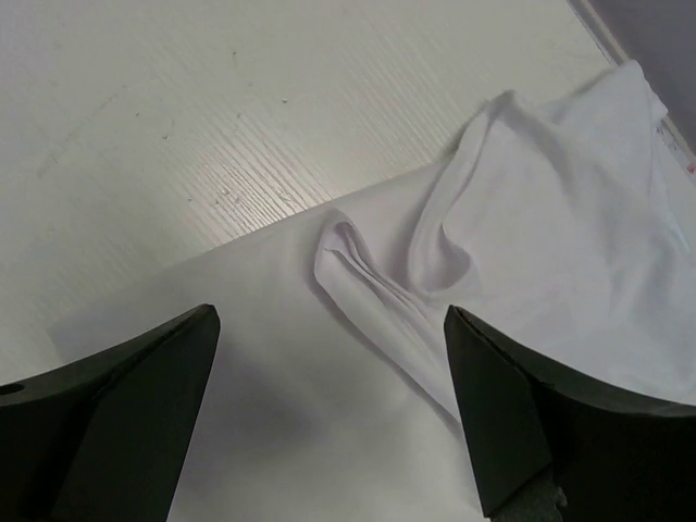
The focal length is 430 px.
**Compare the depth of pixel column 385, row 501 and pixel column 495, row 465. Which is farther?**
pixel column 385, row 501

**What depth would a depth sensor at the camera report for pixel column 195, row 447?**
about 224 mm

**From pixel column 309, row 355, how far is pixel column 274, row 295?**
about 39 mm

